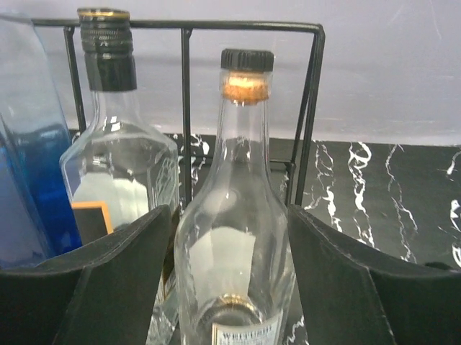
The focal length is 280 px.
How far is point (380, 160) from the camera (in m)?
0.347
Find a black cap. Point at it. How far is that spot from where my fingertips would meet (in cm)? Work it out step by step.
Where the fingertips would meet: pixel (228, 212), depth ~ 14.9 cm
Black cap: pixel (234, 59), depth ~ 14.4 cm
Ahead = object depth - fingertip depth = 14.4 - 14.9 = -0.5 cm
Right of the fingertips ~ 0.3 cm
Down from the fingertips ~ -7.9 cm
Straight-line distance = sqrt(ahead**2 + right**2 + down**2) = sqrt((-0.5)**2 + 0.3**2 + (-7.9)**2) = 7.9 cm
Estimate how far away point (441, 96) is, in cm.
28.5
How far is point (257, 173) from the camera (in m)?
0.175
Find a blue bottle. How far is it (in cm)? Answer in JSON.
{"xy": [31, 111], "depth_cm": 19.5}
